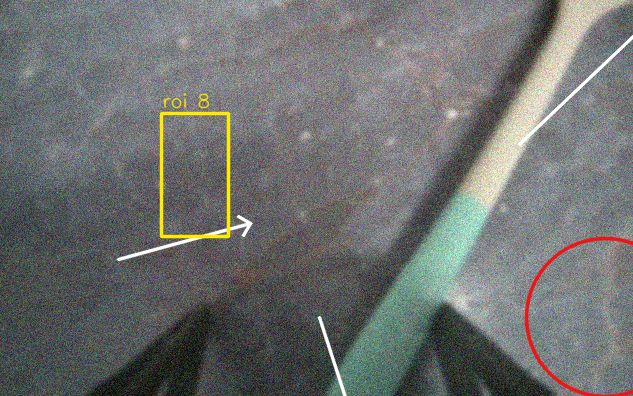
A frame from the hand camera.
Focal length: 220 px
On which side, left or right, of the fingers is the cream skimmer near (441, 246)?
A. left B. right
B.

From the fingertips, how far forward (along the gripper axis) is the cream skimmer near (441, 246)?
0.4 inches

